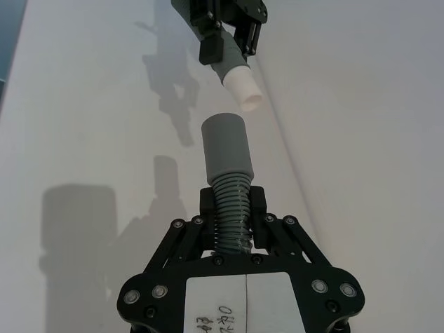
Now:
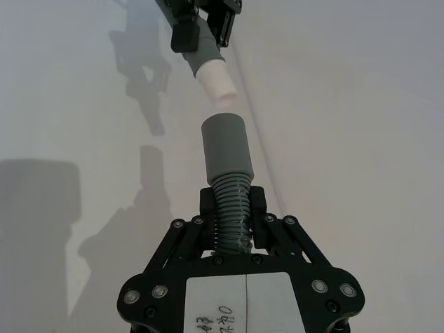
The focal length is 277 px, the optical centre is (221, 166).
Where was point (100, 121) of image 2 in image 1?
[136, 136]
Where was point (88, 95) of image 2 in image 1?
[125, 113]
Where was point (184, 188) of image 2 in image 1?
hidden
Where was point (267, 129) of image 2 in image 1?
[296, 139]
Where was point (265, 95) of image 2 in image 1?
[293, 106]
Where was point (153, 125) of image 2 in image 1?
[184, 138]
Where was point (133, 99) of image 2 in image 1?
[165, 115]
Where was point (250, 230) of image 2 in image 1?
on the gripper
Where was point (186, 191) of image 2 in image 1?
hidden
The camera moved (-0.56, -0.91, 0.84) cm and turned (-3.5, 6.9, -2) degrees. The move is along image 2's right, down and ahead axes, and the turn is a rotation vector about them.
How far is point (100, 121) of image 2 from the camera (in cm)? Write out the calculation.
Match in image 1: (136, 136)
Lens distortion: small
With the camera's turn undone = (136, 136) rotated by (3.5, -6.9, 2) degrees = (98, 113)
Parallax in y = 113 - 121 = -8 px, too small to triangulate
Depth by eye ≈ 26.7 cm
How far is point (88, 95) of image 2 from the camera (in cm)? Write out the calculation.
Match in image 1: (125, 113)
Lens distortion: small
With the camera's turn undone = (125, 113) rotated by (3.5, -6.9, 2) degrees = (86, 88)
Parallax in y = 88 - 95 = -7 px, too small to triangulate
Depth by eye ≈ 26.9 cm
